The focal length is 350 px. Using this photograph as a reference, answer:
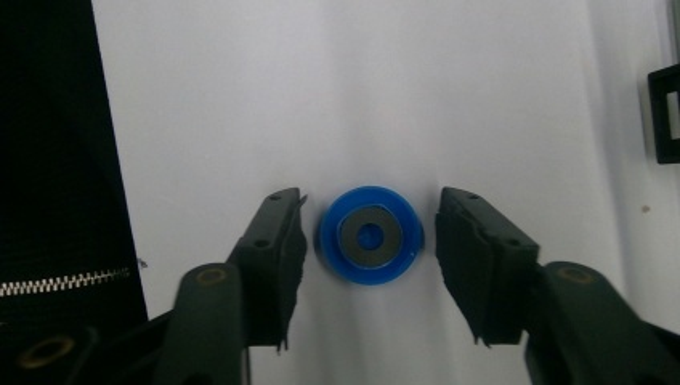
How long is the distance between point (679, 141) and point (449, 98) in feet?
0.204

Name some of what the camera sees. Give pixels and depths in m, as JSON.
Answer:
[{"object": "dark zippered sleeve", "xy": [55, 199], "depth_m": 0.150}]

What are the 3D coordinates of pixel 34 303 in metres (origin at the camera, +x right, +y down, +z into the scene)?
(-0.124, 0.045, 0.141)

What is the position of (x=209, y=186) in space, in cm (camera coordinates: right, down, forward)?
(-4.2, -0.2, 11.1)

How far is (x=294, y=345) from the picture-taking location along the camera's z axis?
11.3 centimetres

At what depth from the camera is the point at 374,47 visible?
0.108 meters

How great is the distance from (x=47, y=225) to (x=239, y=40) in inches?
4.61

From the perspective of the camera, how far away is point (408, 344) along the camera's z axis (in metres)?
0.112

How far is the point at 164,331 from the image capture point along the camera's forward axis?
0.061 meters

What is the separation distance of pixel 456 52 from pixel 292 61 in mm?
51

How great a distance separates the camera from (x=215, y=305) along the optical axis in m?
0.055

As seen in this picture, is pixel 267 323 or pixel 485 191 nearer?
pixel 267 323

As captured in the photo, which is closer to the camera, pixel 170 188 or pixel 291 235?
pixel 291 235

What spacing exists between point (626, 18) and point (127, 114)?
6.20 inches

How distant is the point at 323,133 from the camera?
110mm

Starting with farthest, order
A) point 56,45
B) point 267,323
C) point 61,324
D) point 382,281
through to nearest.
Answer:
1. point 56,45
2. point 61,324
3. point 382,281
4. point 267,323

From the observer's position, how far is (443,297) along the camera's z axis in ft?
0.364

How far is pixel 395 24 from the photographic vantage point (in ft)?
0.352
